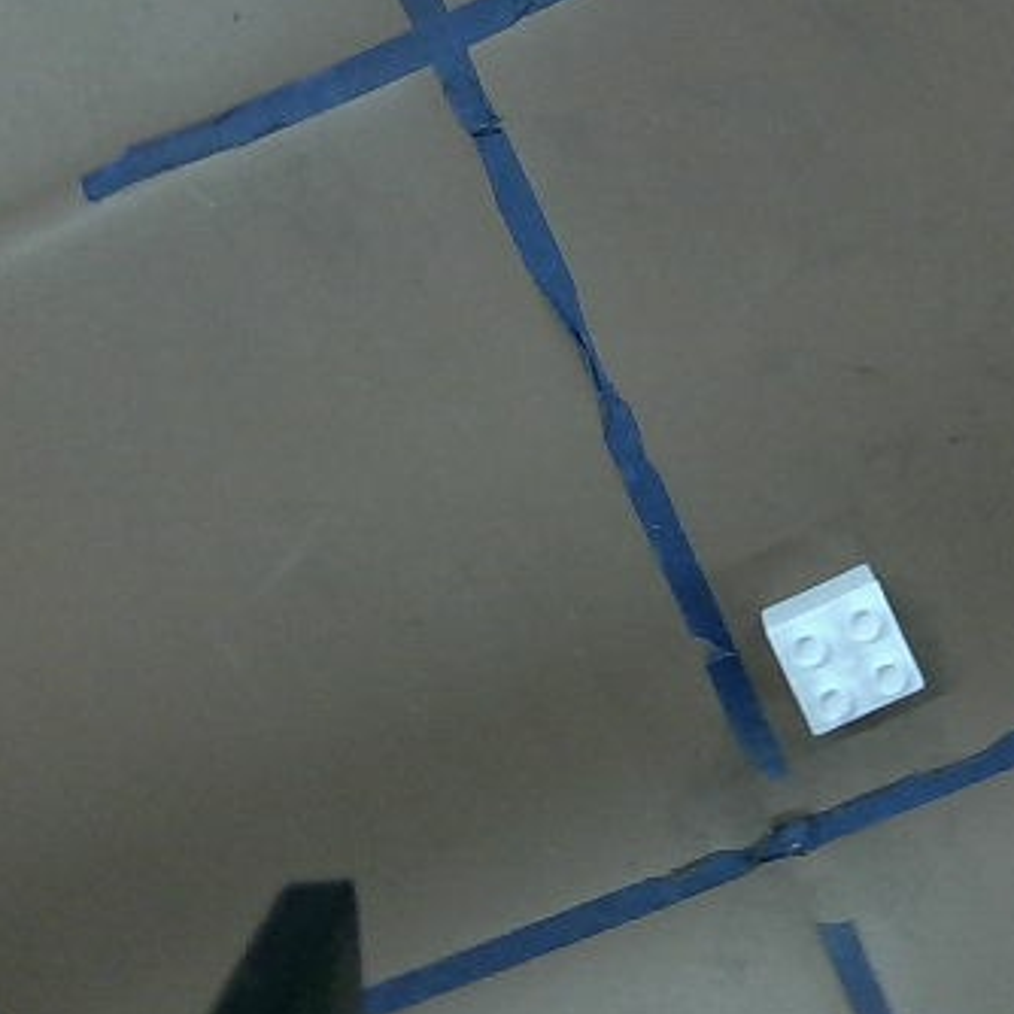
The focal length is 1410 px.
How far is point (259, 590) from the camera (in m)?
0.38
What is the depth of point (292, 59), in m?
0.36
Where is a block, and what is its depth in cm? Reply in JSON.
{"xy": [836, 636], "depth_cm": 36.3}
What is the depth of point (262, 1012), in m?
0.12
